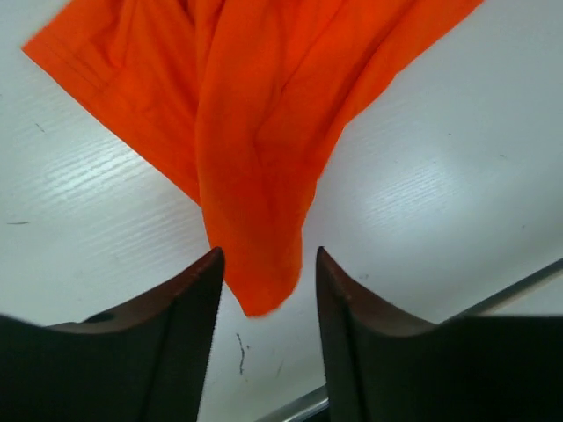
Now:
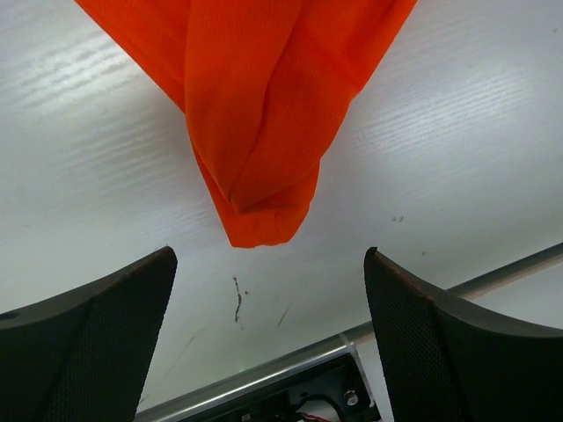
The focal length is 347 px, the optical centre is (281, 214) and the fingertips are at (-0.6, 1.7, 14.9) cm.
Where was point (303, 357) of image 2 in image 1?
[302, 405]
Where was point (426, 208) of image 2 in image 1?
[385, 267]
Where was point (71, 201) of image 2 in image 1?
[115, 278]
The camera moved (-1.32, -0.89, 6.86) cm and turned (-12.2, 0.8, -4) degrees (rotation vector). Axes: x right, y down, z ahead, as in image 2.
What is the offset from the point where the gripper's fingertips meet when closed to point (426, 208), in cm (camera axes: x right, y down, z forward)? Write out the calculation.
Match in image 1: (385, 267)
Lens distortion: small
With the camera's turn undone = (385, 267) rotated by (12.2, -0.8, 4) degrees = (377, 200)
Disparity in x = 377 − 426 = -49 px
Pixels from centre = 377 − 281 = 96 px
Depth = (focal length × move right − pixels from centre × move ahead) / disparity = (347 × (-1.32) − 96 × 6.86) / (-49) = (-458.04 − 658.56) / (-49) = -1116.6 / (-49) = 22.8 cm
Right of the camera = (x − centre x) × depth / focal length = (426 − 281) × 22.8 / 347 = 9.5 cm
Down from the camera = (y − centre y) × depth / focal length = (208 − 214) × 22.8 / 347 = -0.4 cm
Offset = (right, down, depth) − fingertips = (9.5, -0.4, 22.8) − (-0.6, 1.7, 14.9) = (10.1, -2.1, 7.9) cm
Between the fingers? no
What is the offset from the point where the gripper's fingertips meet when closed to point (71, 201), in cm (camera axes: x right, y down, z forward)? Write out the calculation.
Match in image 1: (115, 278)
Lens distortion: small
With the camera's turn undone = (115, 278) rotated by (12.2, -0.8, 4) degrees = (110, 192)
Disparity in x = 110 − 71 = 39 px
Pixels from centre = 110 − 281 = -171 px
Depth = (focal length × move right − pixels from centre × move ahead) / disparity = (347 × (-1.32) − (-171) × 6.86) / 39 = (-458.04 − (-1173.06)) / 39 = 715.02 / 39 = 18.3 cm
Right of the camera = (x − centre x) × depth / focal length = (71 − 281) × 18.3 / 347 = -11.1 cm
Down from the camera = (y − centre y) × depth / focal length = (201 − 214) × 18.3 / 347 = -0.7 cm
Offset = (right, down, depth) − fingertips = (-11.1, -0.7, 18.3) − (-0.6, 1.7, 14.9) = (-10.5, -2.4, 3.4) cm
Between the fingers? no
